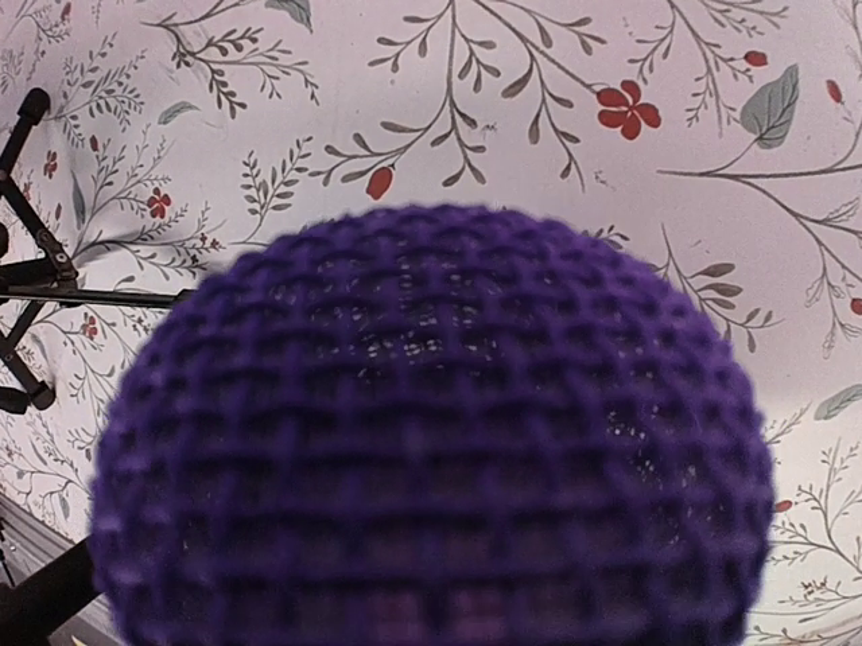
Q: from the fingertips, is the tripod stand at (46, 279) under 50 cm away
A: Yes
